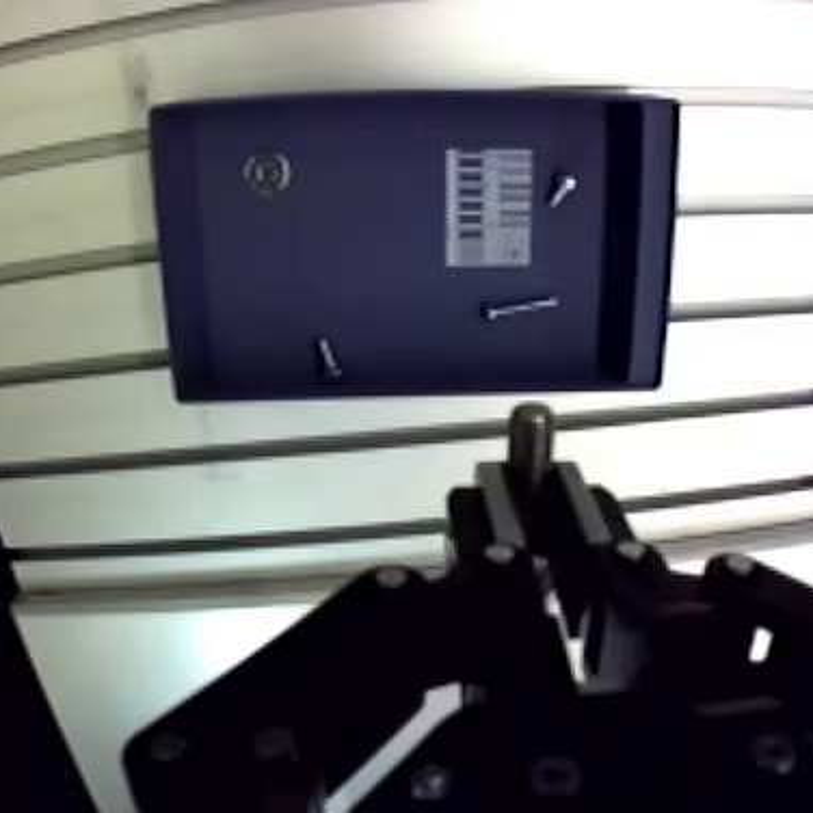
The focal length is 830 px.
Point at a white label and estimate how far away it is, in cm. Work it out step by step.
Position in the image: (489, 174)
Edges: (489, 150), (489, 264)
Size in pixels = 264 - 150 = 114 px
Real size ≈ 4.9 cm
Distance from the camera = focal length · real size / size in pixels = 830 · 4.9 / 114 = 35.7 cm
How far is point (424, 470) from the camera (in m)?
0.394
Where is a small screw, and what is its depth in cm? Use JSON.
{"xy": [494, 312], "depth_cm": 35.2}
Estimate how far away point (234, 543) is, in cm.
41.6
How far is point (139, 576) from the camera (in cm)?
41.9
